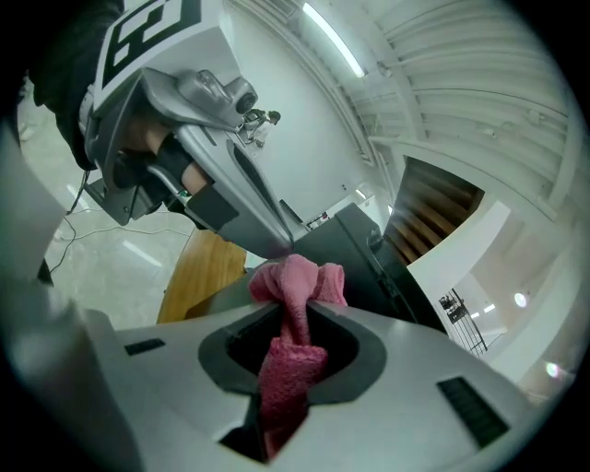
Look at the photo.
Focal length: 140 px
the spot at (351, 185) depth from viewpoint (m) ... 3.44
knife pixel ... not in this picture
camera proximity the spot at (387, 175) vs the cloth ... cloth
